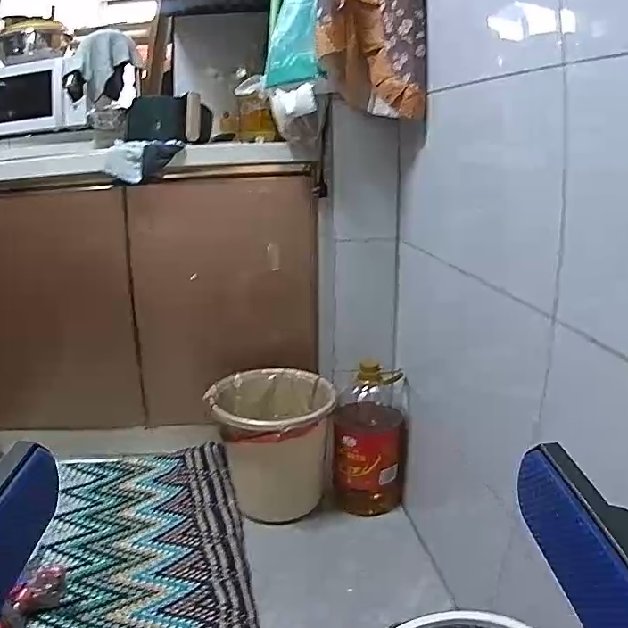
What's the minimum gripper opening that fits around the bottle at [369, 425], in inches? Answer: 6.0 inches or so.
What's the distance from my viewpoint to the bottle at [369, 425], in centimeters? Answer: It's roughly 113.3 centimeters from the lens.
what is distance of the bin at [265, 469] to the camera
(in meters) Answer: Approximately 1.088 meters.
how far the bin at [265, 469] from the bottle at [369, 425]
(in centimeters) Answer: 23.9 centimeters
